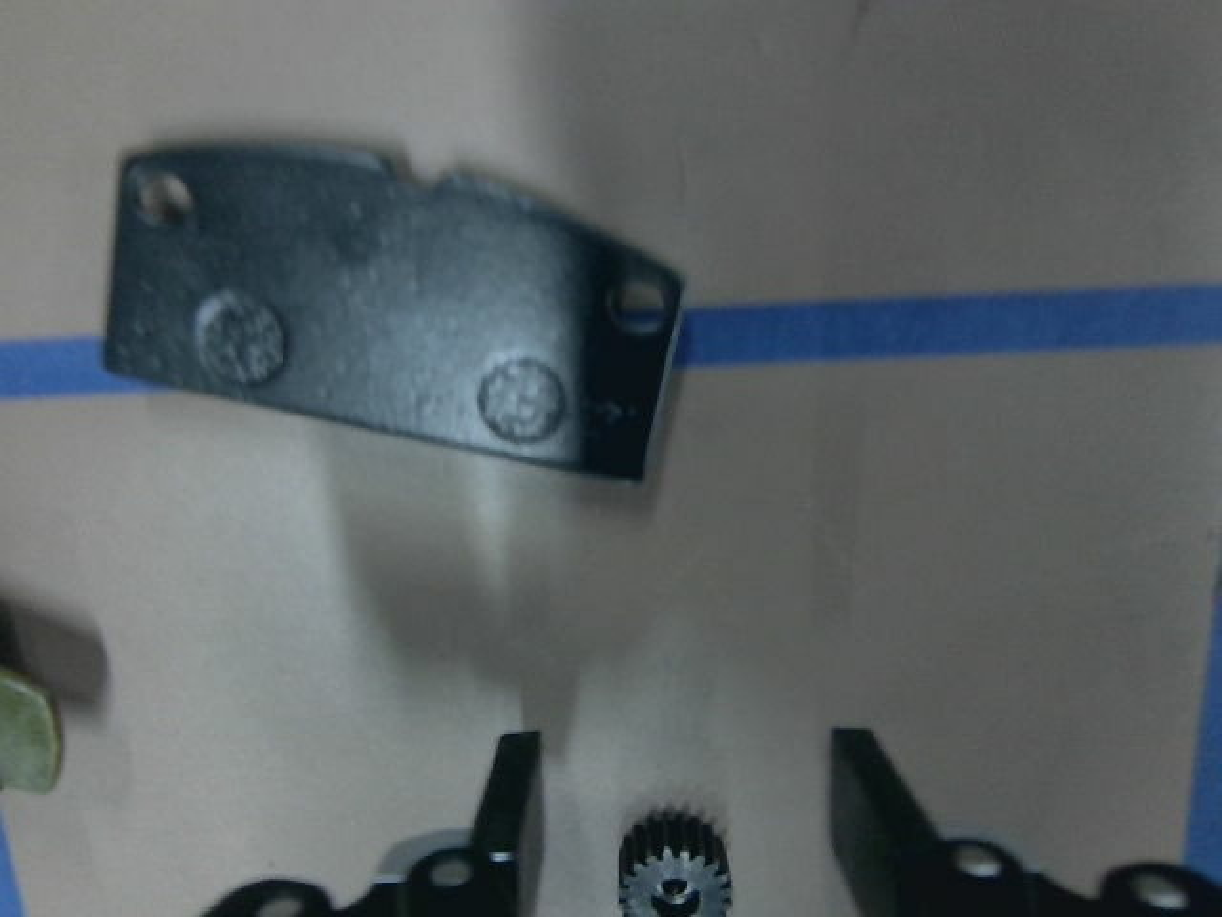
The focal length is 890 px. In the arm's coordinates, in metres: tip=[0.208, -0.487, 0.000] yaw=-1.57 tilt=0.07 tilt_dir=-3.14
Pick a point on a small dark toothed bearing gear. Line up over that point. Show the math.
Small dark toothed bearing gear: pixel (673, 858)
Going straight down, the gripper lands at: (681, 753)
Error right in the picture: about -0.003 m
Error up in the picture: about -0.017 m
Picture right, in the arm's axes = (cos(yaw), sin(yaw)) = (cos(-1.57), sin(-1.57)) = (0.001, -1.000)
Picture up, in the arm's axes = (-sin(yaw), cos(yaw)) = (1.000, 0.001)
Move = error right * picture right + error up * picture up = -0.003 * (0.001, -1.000) + (-0.017) * (1.000, 0.001) = (-0.017, 0.003) m
Target = tip + move = (0.208, -0.487) + (-0.017, 0.003) = (0.191, -0.484) m
Length of the move = sqrt((-0.017)^2 + 0.003^2) = 0.017 m
Lined up already (within 0.02 m)? 0.017 < 0.02, so yes
